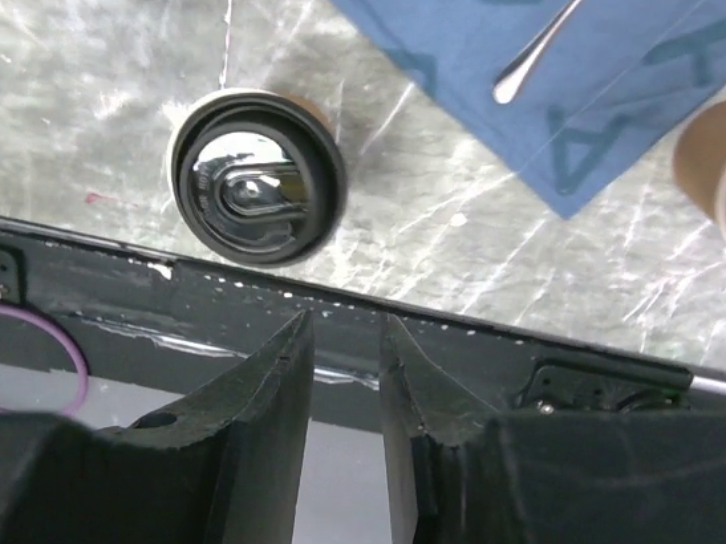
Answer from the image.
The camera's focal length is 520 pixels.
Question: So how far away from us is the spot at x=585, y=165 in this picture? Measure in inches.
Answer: 13.2

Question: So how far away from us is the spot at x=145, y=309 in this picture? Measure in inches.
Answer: 16.5

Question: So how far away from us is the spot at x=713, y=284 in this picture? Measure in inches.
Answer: 14.4

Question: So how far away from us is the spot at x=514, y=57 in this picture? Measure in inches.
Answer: 12.3

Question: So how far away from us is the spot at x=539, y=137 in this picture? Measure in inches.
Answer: 13.0

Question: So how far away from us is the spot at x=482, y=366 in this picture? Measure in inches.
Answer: 16.2

